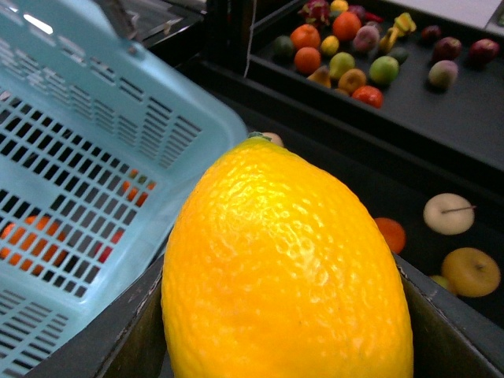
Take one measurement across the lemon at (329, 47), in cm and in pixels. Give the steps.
True size ≈ 7.3 cm
Endpoints: (329, 35), (329, 56)
Size in pixels = 56 - 35 = 21 px
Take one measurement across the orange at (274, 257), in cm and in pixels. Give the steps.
True size ≈ 5.6 cm
Endpoints: (164, 257), (392, 257)
Size in pixels = 392 - 164 = 228 px
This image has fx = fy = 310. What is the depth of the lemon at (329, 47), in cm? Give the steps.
Depth = focal length * true size / size in pixels = 310 * 7.3 / 21 = 107.8 cm
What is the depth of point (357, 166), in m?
0.749
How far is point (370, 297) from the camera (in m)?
0.065
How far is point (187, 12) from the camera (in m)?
0.823
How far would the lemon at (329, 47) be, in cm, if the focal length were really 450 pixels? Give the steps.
Depth = focal length * true size / size in pixels = 450 * 7.3 / 21 = 156.4 cm
